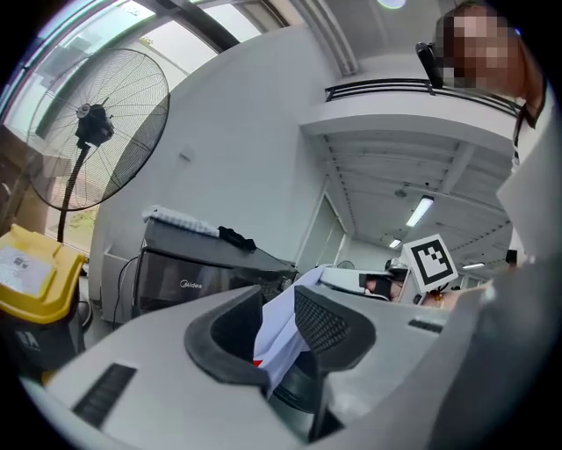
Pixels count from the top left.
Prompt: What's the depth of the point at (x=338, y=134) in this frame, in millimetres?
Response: 1663 millimetres

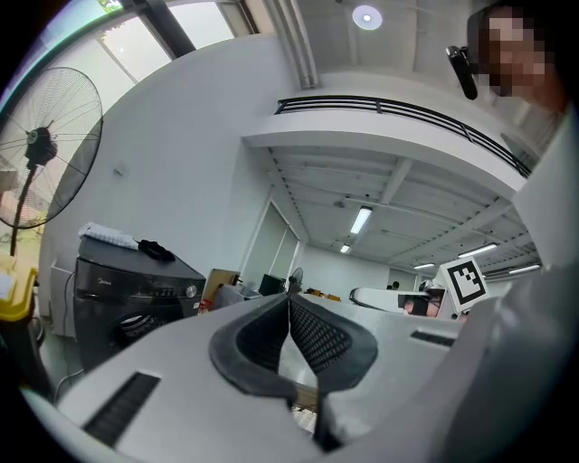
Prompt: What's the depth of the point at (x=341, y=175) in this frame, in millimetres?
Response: 2083 millimetres

